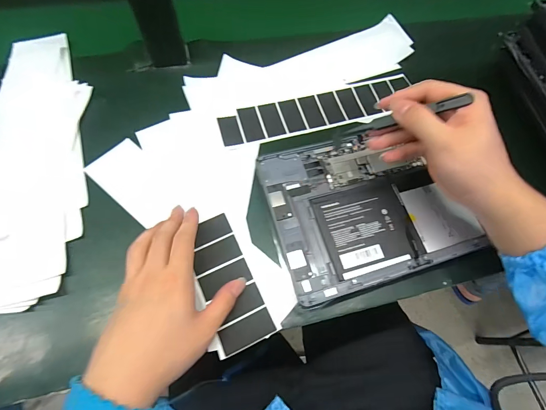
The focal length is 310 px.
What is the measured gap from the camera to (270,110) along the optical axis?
1.300 ft

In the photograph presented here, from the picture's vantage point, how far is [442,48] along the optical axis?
0.536m

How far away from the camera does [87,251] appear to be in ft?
1.059

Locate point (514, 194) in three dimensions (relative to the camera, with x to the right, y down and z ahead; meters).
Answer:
(0.196, -0.008, 0.237)

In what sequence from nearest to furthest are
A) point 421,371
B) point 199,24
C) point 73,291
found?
1. point 73,291
2. point 421,371
3. point 199,24

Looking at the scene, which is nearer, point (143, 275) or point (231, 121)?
point (143, 275)

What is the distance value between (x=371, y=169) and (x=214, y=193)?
0.589 feet

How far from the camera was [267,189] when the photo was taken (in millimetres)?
329

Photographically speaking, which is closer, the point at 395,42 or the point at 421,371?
the point at 421,371

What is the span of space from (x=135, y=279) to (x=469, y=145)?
29.1cm

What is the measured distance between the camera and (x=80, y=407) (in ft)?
0.698

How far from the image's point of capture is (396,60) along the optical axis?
43.4cm

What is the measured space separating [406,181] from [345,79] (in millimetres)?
174

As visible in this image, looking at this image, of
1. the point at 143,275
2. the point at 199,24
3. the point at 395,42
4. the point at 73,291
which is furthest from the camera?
the point at 199,24

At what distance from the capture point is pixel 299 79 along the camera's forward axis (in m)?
0.415

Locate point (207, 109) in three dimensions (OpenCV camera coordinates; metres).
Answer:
(-0.078, -0.115, 0.384)

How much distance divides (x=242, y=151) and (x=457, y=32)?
426mm

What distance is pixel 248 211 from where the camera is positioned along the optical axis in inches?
13.41

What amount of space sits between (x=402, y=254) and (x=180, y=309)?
21.4 centimetres

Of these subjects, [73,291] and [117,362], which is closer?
[117,362]

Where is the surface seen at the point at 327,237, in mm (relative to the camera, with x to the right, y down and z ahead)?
(56, 33, 313)

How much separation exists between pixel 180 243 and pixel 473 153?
258 millimetres

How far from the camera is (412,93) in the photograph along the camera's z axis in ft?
0.850
